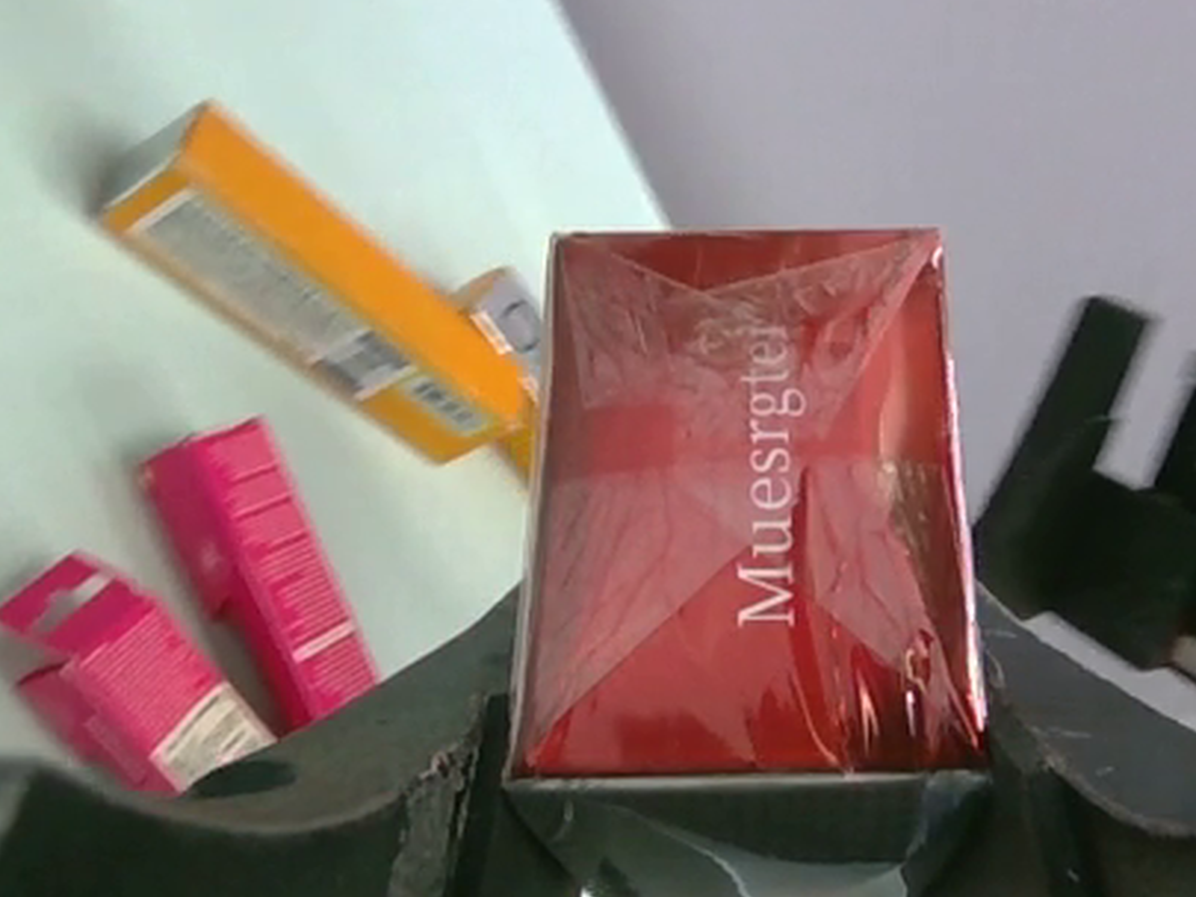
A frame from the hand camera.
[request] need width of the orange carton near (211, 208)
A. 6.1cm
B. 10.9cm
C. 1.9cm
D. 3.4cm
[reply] A.
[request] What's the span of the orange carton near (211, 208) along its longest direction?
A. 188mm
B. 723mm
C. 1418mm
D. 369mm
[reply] A.
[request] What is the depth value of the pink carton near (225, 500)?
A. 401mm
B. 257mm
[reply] A.
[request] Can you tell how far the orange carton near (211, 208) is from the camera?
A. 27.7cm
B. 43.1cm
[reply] B.
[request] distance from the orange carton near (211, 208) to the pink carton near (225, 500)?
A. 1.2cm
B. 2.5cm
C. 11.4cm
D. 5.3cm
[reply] C.
